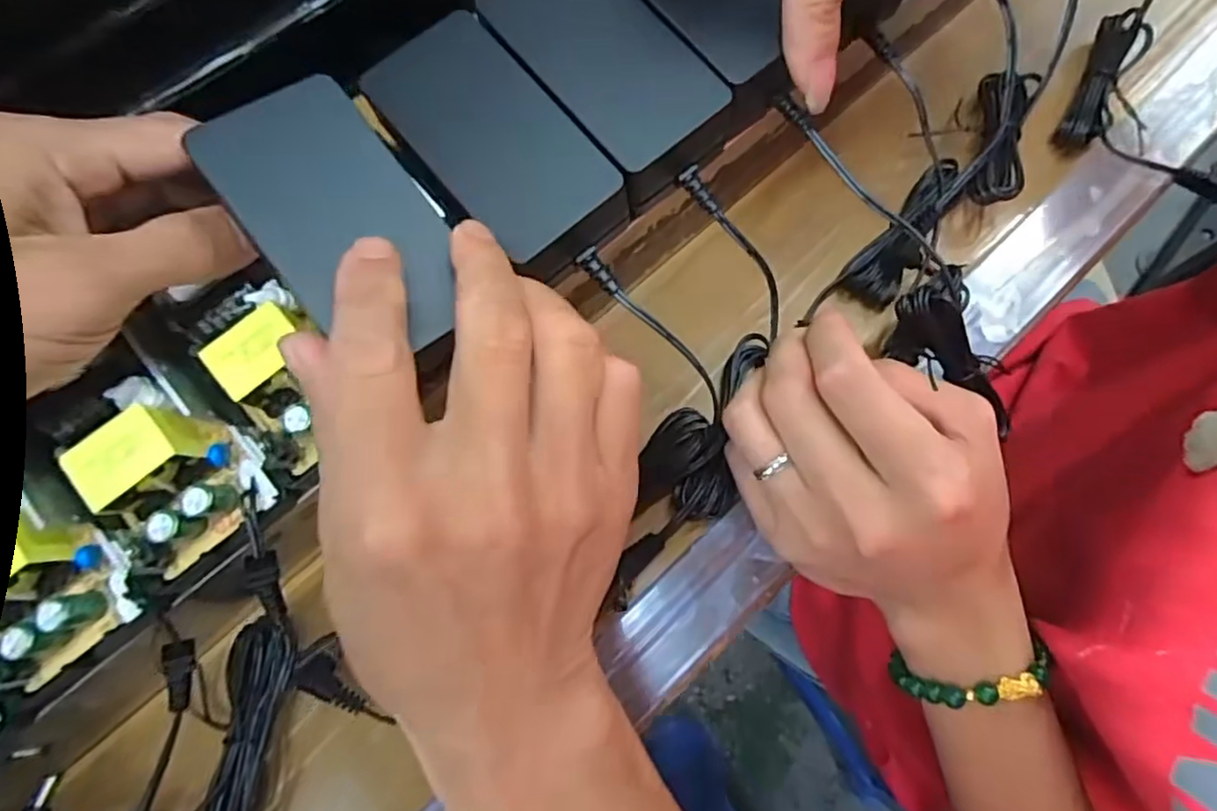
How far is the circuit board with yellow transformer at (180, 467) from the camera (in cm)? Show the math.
Opposite edges: (104, 393), (220, 546)
True span ≈ 6.2 cm
Span in pixels = sqrt((220 - 104)^2 + (546 - 393)^2) = 192 px
Focal length ≈ 650 px
Depth = focal length * true span / span in pixels = 650 * 6.2 / 192 = 21.0 cm
